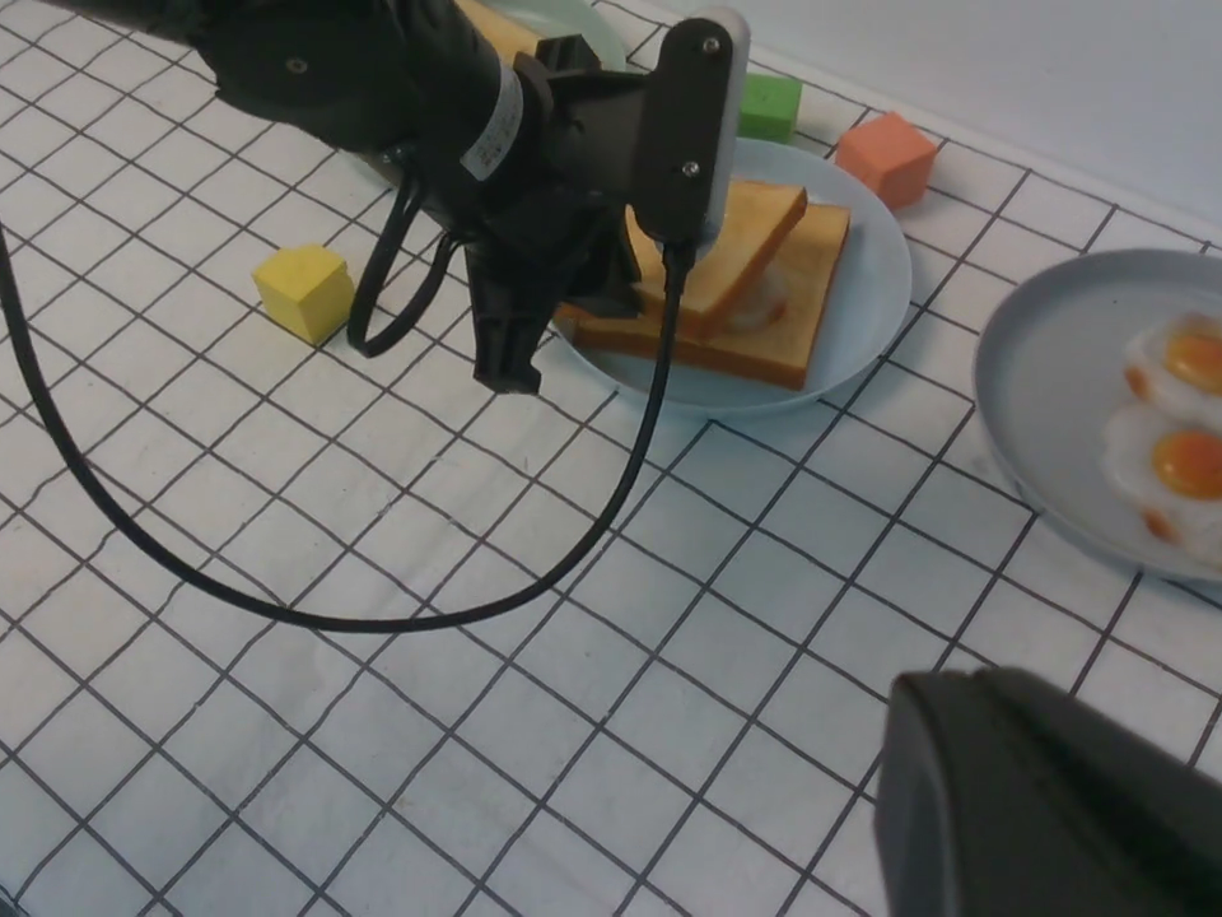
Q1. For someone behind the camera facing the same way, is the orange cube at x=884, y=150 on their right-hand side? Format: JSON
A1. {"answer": "yes"}

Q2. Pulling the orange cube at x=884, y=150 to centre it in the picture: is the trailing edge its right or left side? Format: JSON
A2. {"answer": "right"}

